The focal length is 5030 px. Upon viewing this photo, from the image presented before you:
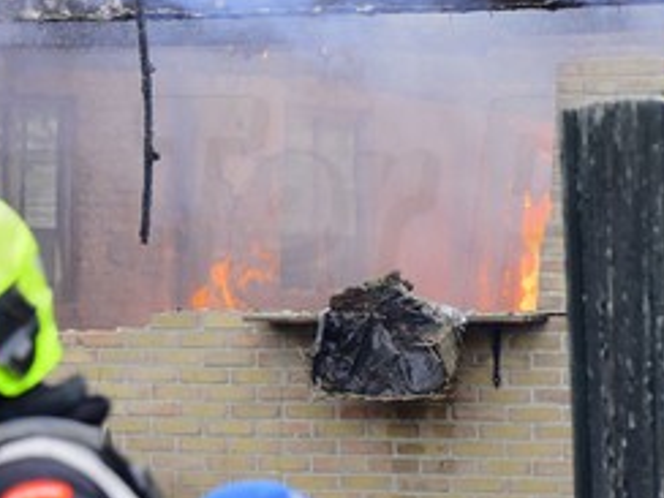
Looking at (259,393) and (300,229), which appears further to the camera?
(300,229)

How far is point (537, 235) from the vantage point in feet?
105

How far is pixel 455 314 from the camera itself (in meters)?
24.5

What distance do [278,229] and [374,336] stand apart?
36.9ft

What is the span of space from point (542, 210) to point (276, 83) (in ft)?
10.6

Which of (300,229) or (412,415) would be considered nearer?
(412,415)

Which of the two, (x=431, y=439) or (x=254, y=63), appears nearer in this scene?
(x=431, y=439)

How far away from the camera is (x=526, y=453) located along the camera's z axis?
81.5ft

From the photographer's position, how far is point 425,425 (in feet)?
82.0

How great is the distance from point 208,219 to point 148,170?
8.99 m

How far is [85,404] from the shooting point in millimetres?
7915

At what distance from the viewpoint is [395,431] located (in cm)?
2504

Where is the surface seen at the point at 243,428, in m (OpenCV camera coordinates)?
(-0.45, 0.91, 25.44)

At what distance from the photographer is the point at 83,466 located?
7486 mm

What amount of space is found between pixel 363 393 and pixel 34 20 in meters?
3.73

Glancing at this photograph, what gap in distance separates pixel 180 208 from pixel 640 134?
23.0m

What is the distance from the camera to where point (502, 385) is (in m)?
24.9

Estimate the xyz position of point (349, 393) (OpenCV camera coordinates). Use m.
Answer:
(0.09, 0.70, 24.49)

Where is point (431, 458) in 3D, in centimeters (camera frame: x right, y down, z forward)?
(49, 104, 2501)

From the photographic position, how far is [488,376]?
24.9m

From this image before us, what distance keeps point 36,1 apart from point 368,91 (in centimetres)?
813
